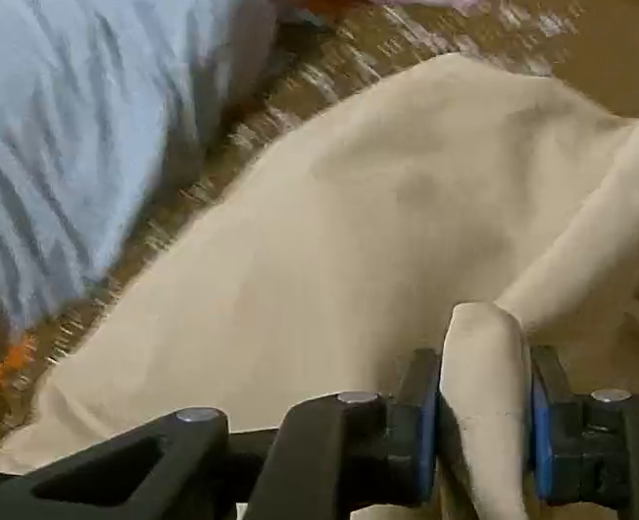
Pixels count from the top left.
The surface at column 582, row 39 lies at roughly 60.4 cm from the camera.
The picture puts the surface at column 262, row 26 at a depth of 103.8 cm.
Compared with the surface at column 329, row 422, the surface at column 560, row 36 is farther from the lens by 53.9 cm.
